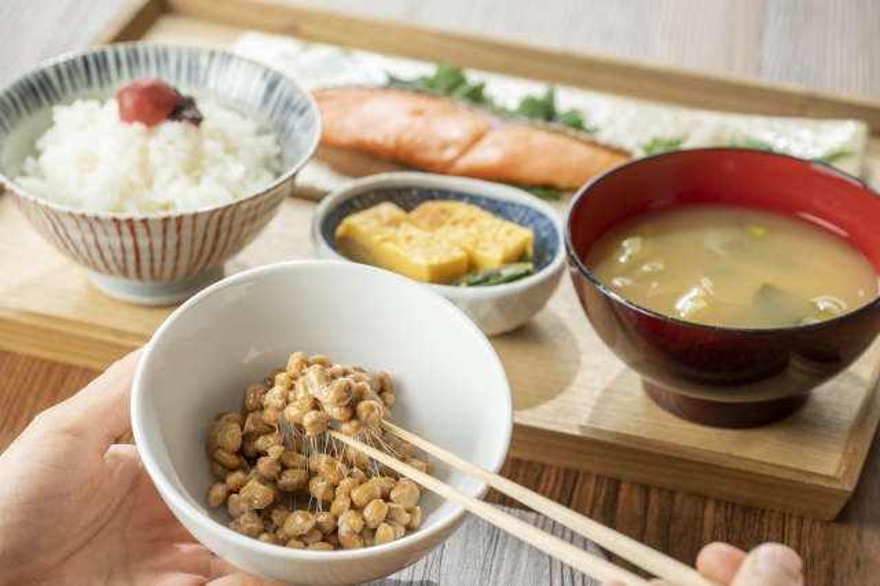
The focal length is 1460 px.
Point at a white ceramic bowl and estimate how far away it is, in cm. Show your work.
Pixel: (480, 194)
Endpoints: (334, 191), (560, 277)
Span in pixels = √((560 − 334)² + (277 − 191)²) = 242 px
Physical span ≈ 9.3 cm
Depth = focal length × physical span ÷ span in pixels = 1460 × 9.3 ÷ 242 = 56.1 cm
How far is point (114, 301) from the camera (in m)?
0.550
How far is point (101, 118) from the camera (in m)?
0.548
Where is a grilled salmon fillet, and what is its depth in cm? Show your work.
Pixel: (457, 138)
Endpoints: (322, 110), (624, 160)
Span in pixels = √((624 − 322)² + (160 − 110)²) = 306 px
Physical span ≈ 13.1 cm
Depth = focal length × physical span ÷ span in pixels = 1460 × 13.1 ÷ 306 = 62.5 cm
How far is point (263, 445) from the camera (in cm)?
43.7
